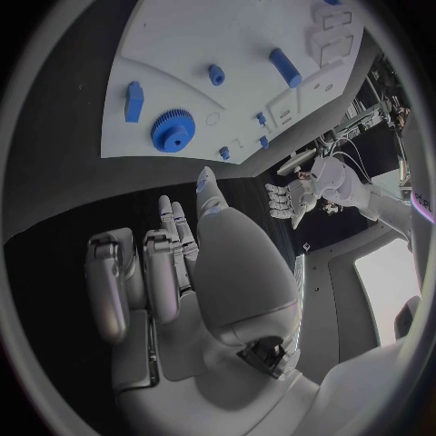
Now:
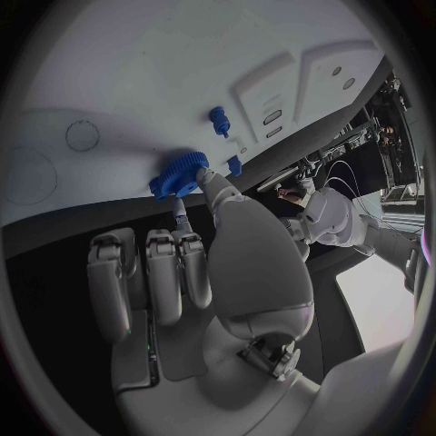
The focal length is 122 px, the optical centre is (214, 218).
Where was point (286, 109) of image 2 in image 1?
[292, 109]
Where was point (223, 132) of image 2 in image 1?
[263, 123]
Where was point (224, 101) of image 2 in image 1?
[263, 110]
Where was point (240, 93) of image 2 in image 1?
[270, 106]
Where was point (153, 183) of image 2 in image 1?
[223, 149]
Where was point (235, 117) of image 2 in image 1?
[267, 116]
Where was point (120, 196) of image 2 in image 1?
[203, 155]
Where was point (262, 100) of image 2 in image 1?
[279, 108]
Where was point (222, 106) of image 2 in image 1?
[262, 112]
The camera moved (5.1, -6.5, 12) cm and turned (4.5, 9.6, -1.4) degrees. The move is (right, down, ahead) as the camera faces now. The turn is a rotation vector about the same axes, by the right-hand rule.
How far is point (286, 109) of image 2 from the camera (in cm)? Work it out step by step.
Same point in image 1: (292, 109)
Lens distortion: too large to triangulate
Estimated depth ≈ 10.0 cm
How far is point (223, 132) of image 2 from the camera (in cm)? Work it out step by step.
Same point in image 1: (263, 123)
Lens distortion: too large to triangulate
Estimated depth ≈ 8.7 cm
